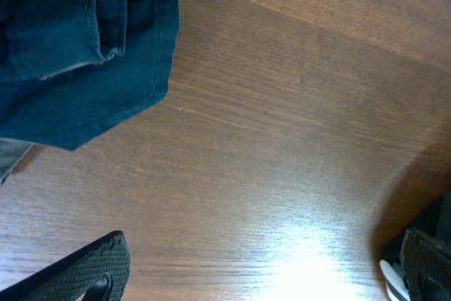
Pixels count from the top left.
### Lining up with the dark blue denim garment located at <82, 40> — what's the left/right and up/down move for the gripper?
In the plane at right angles to the fingers, the tool must move to align with the dark blue denim garment located at <82, 40> by 7.7 centimetres to the left and 6.0 centimetres up.

